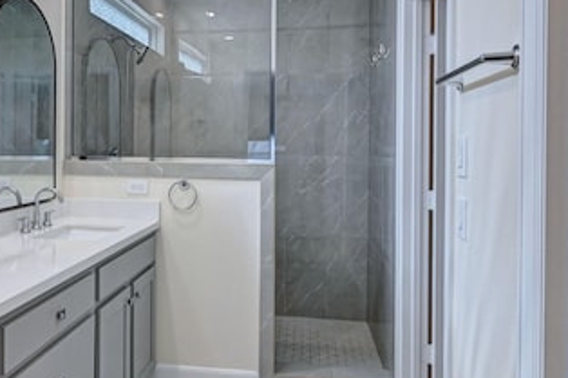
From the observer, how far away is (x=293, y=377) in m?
2.99

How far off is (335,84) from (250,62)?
676 millimetres

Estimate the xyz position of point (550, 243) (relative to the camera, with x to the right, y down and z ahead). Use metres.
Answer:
(0.49, 0.10, 1.13)

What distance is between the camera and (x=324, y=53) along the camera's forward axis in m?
3.89

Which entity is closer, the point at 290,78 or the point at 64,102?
the point at 64,102

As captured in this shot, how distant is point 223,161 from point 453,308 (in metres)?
1.44

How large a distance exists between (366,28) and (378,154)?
39.4 inches

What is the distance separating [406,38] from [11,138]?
6.33 feet

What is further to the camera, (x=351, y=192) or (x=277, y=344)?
(x=351, y=192)

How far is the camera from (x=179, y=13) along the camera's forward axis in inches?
141

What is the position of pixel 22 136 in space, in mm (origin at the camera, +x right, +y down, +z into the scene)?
(-1234, -246, 2405)

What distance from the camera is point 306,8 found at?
3.87m

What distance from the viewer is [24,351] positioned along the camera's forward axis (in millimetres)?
1539

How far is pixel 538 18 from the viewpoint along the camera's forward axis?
1117mm

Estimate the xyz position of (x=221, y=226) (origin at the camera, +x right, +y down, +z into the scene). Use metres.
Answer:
(-0.35, 0.20, 2.94)

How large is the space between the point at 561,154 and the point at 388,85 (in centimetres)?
203

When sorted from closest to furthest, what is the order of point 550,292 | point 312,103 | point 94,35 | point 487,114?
point 550,292, point 487,114, point 94,35, point 312,103

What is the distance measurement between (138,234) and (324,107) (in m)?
1.85

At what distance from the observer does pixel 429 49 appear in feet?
8.89

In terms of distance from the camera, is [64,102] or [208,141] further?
[208,141]

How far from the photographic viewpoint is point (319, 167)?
3.96 metres

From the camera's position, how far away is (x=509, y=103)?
1.34 m

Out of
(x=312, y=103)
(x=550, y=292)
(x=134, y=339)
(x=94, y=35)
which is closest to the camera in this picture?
(x=550, y=292)
